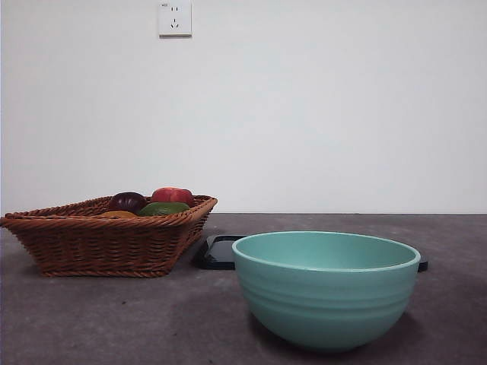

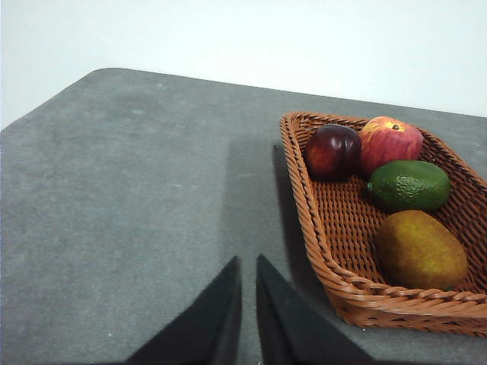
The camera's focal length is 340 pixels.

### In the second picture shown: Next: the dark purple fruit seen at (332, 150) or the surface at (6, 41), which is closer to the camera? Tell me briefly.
The dark purple fruit seen at (332, 150) is nearer.

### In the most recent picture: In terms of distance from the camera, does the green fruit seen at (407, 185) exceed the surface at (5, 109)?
no

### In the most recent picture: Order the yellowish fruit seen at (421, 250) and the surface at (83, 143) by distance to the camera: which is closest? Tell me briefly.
The yellowish fruit seen at (421, 250).

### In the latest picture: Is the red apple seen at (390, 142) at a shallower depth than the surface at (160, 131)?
yes

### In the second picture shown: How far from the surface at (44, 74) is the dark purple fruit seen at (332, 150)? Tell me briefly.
It's about 614 mm.

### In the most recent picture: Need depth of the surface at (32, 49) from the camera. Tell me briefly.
Somewhere near 657 mm.

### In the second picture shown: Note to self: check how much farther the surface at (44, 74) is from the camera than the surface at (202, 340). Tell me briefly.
The surface at (44, 74) is farther by 610 mm.

